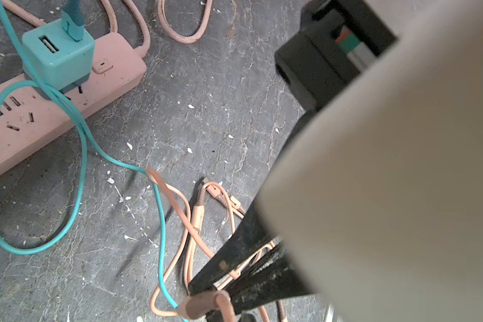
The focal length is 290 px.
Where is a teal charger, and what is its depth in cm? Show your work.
Pixel: (61, 58)
Edge pixels: (32, 68), (93, 38)
Size in the image = sqrt((93 - 32)^2 + (68 - 38)^2) = 68 px
Actual size: about 4.4 cm
Depth = focal length * actual size / size in the image = 290 * 4.4 / 68 = 18.8 cm
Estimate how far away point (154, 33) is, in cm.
32.5
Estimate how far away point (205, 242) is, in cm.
28.5
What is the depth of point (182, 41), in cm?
33.4
